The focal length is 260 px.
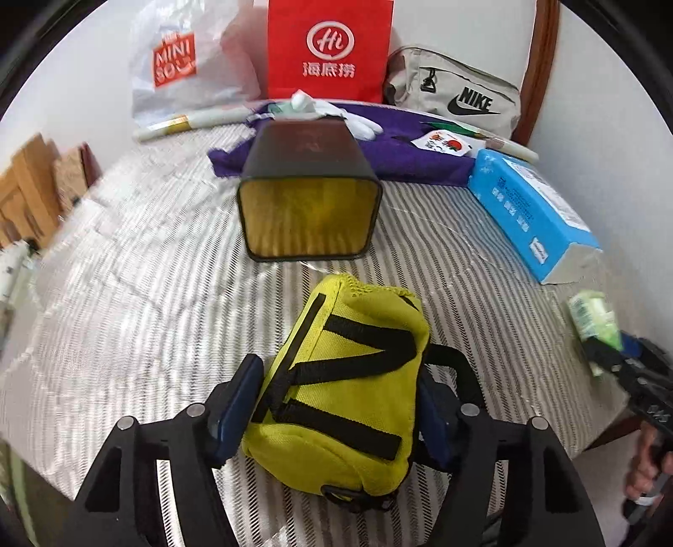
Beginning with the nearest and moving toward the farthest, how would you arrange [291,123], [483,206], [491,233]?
1. [291,123]
2. [491,233]
3. [483,206]

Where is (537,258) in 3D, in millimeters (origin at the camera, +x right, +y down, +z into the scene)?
(184, -31, 176)

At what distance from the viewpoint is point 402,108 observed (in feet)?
1.21

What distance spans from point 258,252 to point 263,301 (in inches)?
1.32

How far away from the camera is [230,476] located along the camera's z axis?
91 millimetres

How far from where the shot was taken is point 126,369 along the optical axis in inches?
4.44

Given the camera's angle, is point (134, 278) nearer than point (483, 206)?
Yes

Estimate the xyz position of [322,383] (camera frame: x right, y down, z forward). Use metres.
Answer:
(-0.004, 0.036, 0.099)

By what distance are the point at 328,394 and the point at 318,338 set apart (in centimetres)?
2.6

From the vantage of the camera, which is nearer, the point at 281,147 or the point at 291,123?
the point at 281,147

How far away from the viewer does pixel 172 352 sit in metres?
0.12

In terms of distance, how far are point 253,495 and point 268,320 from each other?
0.10 meters

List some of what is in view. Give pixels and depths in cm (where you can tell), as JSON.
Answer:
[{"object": "purple cloth", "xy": [404, 156], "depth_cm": 23.0}, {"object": "red paper bag", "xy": [330, 51]}, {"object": "striped bedspread", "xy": [139, 295], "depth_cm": 14.4}, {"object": "Miniso plastic bag", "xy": [181, 63]}, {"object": "grey Nike bag", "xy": [454, 93], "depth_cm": 36.5}]

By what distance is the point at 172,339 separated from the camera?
0.13 m

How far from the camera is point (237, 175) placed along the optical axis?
23.9 cm

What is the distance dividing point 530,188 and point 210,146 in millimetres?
394

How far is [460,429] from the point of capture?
0.07m

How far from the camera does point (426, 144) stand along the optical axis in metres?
0.30
